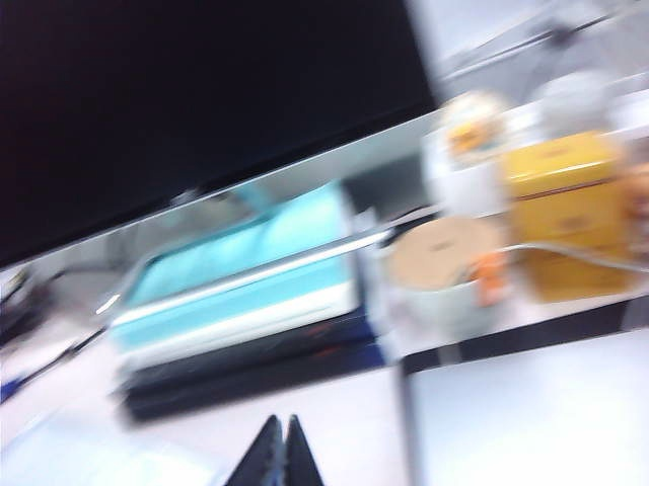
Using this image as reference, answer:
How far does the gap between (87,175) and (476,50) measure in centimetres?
51.3

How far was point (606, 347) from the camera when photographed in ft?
1.093

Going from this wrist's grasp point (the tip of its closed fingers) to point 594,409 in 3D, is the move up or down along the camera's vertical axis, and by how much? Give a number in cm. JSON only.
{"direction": "down", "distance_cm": 7.2}

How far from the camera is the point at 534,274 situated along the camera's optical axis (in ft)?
1.356

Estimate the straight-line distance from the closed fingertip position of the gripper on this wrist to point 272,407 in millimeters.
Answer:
368

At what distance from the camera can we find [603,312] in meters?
0.387

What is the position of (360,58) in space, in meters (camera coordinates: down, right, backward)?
(-0.159, 0.026, -0.400)

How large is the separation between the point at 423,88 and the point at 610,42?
25.4cm

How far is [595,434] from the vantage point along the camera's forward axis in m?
0.288

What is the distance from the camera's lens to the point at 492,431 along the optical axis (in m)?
0.314

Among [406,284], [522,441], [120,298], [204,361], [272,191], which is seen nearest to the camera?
[522,441]

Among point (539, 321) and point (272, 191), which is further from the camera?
point (272, 191)

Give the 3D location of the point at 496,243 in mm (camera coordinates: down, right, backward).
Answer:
(2, 140, -390)

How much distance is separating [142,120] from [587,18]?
1.587ft

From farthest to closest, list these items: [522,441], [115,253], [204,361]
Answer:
1. [115,253]
2. [204,361]
3. [522,441]

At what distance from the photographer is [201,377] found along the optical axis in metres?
0.462

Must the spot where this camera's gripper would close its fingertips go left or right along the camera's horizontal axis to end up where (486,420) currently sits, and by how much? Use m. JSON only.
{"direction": "right", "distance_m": 0.117}

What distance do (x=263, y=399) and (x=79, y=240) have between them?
0.255 metres

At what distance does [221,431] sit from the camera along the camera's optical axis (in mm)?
439

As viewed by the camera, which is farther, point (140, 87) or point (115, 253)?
point (115, 253)

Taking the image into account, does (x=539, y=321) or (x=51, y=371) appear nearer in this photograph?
(x=539, y=321)

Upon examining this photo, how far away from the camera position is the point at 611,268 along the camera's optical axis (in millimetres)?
390

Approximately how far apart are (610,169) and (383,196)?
0.331 metres

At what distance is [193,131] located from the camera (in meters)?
0.430

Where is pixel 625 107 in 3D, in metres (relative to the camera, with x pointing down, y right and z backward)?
(-0.119, 0.263, -0.412)

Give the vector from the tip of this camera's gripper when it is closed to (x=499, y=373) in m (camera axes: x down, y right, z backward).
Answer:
(0.062, 0.136, -0.253)

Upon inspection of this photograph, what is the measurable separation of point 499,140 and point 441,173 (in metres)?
0.059
